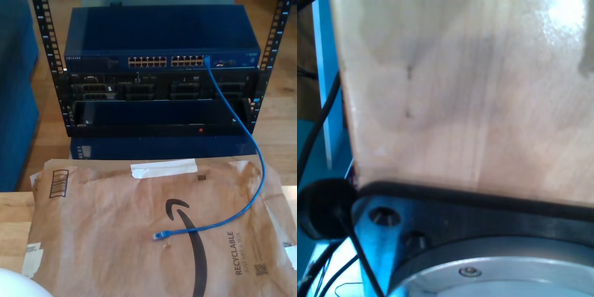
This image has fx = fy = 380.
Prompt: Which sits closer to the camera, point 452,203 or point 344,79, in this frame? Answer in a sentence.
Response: Of point 452,203 and point 344,79, the lower depth value goes to point 344,79.

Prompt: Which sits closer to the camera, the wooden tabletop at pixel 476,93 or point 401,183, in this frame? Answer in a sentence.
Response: Of the wooden tabletop at pixel 476,93 and point 401,183, the lower depth value goes to the wooden tabletop at pixel 476,93.

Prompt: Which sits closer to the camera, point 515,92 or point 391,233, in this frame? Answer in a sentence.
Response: Of point 515,92 and point 391,233, the lower depth value goes to point 515,92.

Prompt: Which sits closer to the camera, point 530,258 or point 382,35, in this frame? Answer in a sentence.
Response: Of point 530,258 and point 382,35, the lower depth value goes to point 382,35.

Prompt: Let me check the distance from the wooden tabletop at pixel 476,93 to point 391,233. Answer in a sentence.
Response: The distance from the wooden tabletop at pixel 476,93 to point 391,233 is 7.3 centimetres.

